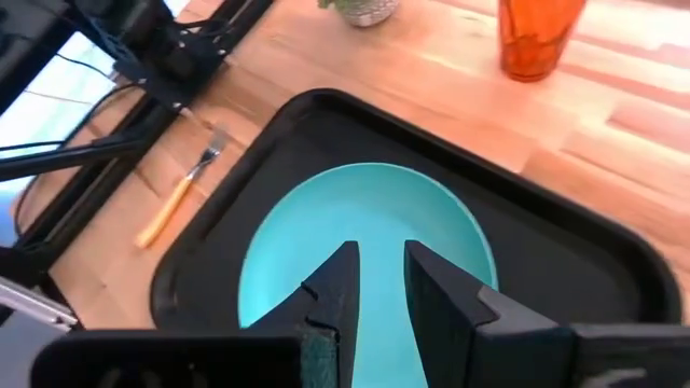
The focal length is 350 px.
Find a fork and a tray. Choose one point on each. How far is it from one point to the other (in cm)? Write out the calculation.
Fork: at (147, 236), depth ≈ 47.2 cm
Tray: at (580, 269), depth ≈ 31.5 cm
Gap across the image ≈ 48.4 cm
Depth gap = 47.2 - 31.5 = 15.7 cm
Total distance = √(gap across the image² + depth gap²) = √(48.4² + 15.7²) = 50.9 cm
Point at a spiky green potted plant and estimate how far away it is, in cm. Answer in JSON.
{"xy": [370, 16], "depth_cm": 46.7}
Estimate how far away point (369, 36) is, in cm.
49.2
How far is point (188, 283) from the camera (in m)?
0.431
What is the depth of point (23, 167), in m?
0.425
